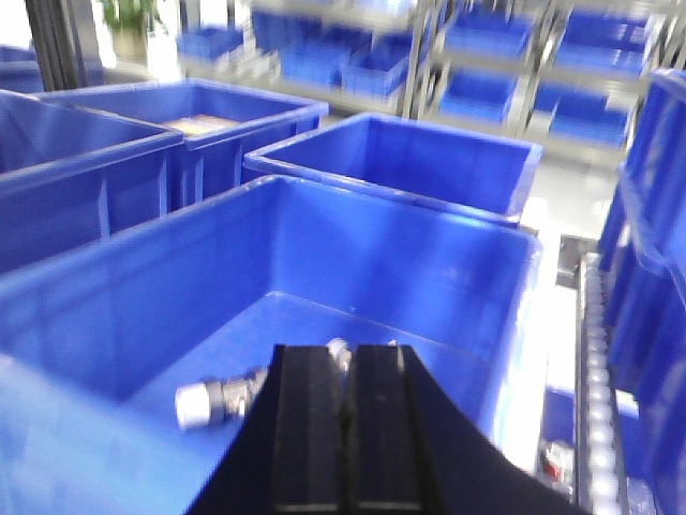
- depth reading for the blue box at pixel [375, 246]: 63.2 cm.
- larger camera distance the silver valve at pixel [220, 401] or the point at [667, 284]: The point at [667, 284].
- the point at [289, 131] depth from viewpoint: 90.0 cm.
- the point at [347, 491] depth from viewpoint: 7.6 cm.
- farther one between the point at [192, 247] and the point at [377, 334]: The point at [377, 334].
